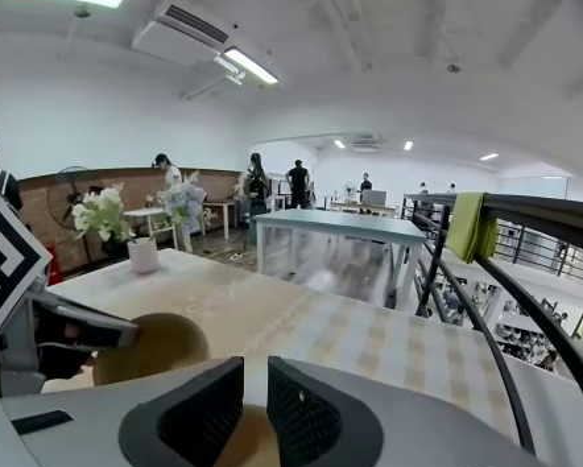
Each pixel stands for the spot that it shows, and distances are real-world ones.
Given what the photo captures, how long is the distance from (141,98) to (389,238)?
141.72 inches

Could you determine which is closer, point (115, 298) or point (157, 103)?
point (115, 298)

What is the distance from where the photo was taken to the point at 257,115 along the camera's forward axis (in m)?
4.061

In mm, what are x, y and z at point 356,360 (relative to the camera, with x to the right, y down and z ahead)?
(98, 174, 245)

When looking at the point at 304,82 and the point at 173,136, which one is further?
the point at 304,82

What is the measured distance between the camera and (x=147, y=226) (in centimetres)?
213.4

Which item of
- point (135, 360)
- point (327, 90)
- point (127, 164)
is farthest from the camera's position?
point (327, 90)

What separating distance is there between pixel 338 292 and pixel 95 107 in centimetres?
375.4

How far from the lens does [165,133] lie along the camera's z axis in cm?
268.5

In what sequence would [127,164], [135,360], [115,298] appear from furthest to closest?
[127,164] > [115,298] > [135,360]

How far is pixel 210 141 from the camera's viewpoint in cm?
350.0

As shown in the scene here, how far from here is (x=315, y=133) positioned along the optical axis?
3741 millimetres

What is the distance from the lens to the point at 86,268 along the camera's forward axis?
5.862 feet

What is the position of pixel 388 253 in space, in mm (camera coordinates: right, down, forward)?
(1596, 304, 3197)

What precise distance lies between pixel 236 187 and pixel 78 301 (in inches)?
165.62

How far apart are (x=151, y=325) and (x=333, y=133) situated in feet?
13.357

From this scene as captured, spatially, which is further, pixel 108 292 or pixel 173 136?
pixel 173 136

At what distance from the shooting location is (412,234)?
1171 millimetres

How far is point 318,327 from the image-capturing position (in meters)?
0.314

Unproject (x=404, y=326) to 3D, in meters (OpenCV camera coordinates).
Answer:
(0.211, 0.161, 0.324)

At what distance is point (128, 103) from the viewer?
205.9 centimetres

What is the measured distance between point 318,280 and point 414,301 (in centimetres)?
98.1

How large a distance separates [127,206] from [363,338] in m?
3.208
